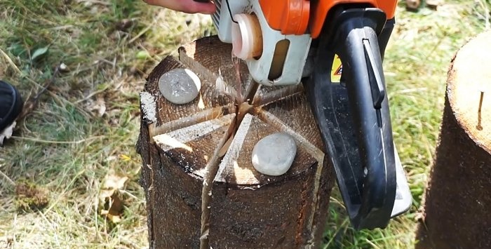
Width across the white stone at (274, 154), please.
57 millimeters.
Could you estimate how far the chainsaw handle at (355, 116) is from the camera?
973 millimeters.
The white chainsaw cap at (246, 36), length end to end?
53 millimeters.
